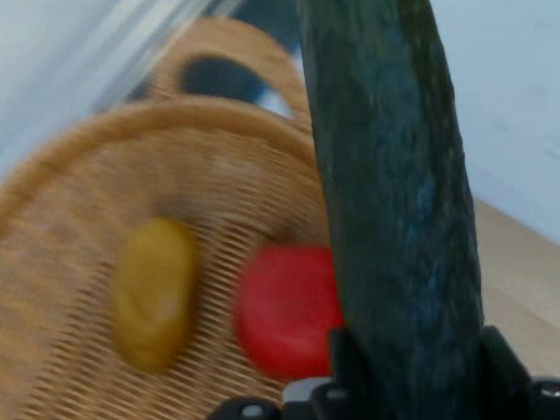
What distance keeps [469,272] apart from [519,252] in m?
0.340

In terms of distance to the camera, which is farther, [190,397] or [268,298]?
[190,397]

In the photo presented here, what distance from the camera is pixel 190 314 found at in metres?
0.435

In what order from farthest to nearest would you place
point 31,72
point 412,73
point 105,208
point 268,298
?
point 31,72 → point 105,208 → point 268,298 → point 412,73

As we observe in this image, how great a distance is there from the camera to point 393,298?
15.5cm

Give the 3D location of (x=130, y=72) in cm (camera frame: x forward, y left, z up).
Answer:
(62.3, 12.3, 11.4)

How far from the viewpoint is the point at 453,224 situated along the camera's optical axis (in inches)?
6.09

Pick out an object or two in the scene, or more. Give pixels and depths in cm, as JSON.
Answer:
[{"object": "cucumber", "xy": [396, 230], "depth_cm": 15.2}, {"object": "basket", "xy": [30, 352], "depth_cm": 47.3}]

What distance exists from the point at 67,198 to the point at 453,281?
0.387 m

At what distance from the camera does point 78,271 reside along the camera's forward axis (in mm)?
494

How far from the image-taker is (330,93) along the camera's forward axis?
0.511ft

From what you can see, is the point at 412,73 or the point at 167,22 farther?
the point at 167,22

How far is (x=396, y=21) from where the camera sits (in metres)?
0.149

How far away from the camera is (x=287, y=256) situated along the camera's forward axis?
1.341ft

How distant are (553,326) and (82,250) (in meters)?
0.303

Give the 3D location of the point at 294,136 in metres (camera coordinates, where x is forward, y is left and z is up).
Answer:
(0.460, -0.009, 0.045)

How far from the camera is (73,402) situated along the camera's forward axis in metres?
0.461

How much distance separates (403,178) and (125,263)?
0.308 meters
